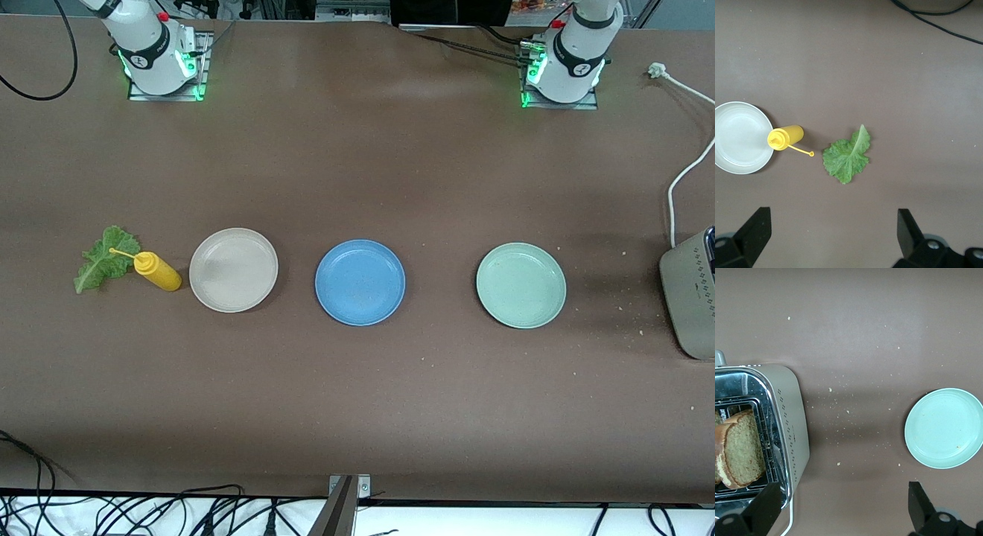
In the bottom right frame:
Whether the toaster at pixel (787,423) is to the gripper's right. no
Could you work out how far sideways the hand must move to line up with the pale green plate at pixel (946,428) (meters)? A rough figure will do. 0.22 right
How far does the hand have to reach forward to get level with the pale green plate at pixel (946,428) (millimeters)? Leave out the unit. 359
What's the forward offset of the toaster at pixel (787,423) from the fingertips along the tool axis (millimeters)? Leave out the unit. 200
